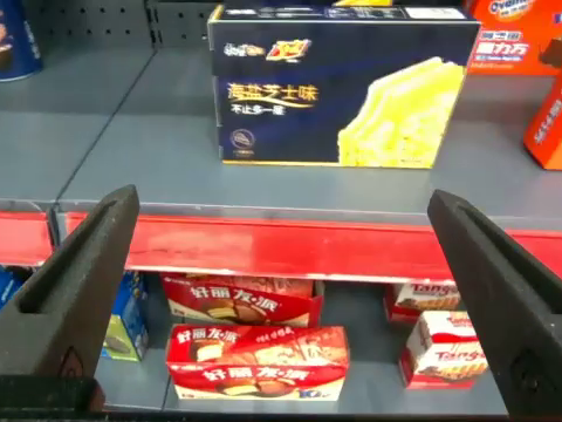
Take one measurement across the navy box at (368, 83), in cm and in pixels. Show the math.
Actual span ≈ 17.6 cm
Edge pixels: (213, 80), (462, 86)
Apparent span = √((462 - 213)² + (86 - 80)²) = 249 px
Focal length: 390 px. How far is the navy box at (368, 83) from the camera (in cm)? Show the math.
Distance from the camera = focal length × actual span / apparent span = 390 × 17.6 / 249 = 27.6 cm
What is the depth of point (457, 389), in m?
0.596
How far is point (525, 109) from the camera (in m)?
0.385
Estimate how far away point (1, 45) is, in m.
0.393
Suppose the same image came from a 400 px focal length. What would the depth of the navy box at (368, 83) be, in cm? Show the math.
Distance from the camera = focal length × actual span / apparent span = 400 × 17.6 / 249 = 28.3 cm
